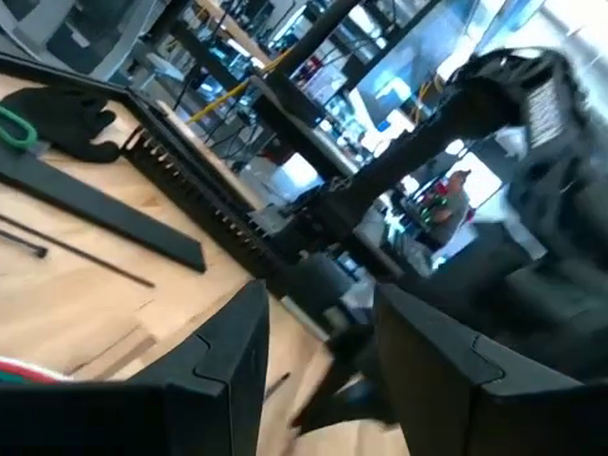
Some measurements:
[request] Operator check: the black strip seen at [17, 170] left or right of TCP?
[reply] Left
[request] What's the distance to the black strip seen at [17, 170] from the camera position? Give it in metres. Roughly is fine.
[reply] About 0.36 m
